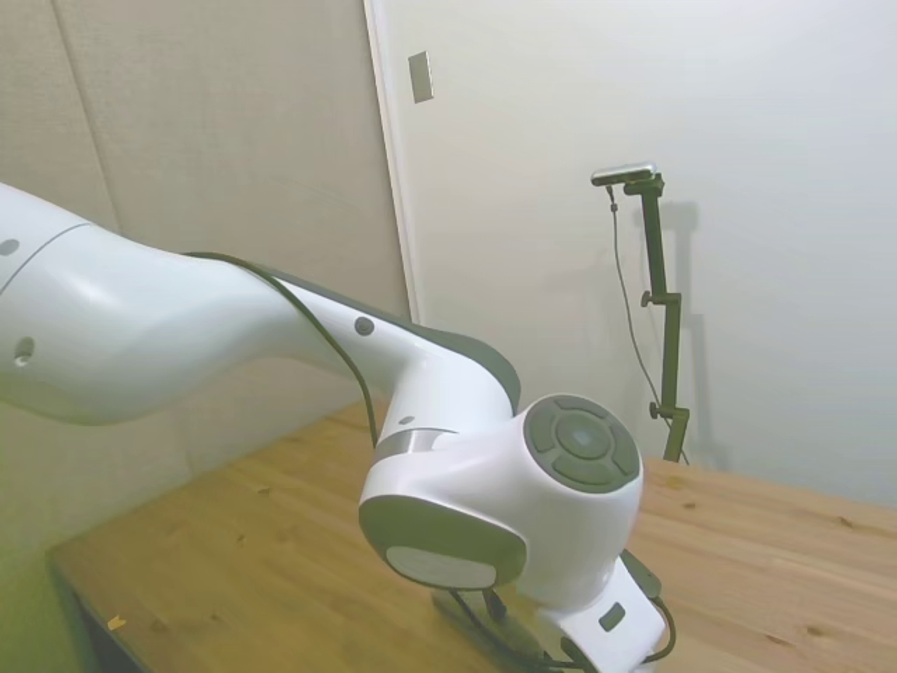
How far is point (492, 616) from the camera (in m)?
0.555
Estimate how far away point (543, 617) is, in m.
0.383
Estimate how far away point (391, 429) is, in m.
0.378
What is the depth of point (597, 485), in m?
0.298
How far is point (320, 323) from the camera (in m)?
0.387
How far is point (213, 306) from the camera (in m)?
0.325
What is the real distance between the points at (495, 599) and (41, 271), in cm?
45.3
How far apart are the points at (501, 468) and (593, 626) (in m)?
0.153
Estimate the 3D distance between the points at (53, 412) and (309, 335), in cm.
15.4
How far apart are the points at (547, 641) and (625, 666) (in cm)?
9.6
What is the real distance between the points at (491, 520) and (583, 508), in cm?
5.5
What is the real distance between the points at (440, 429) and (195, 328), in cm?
15.9
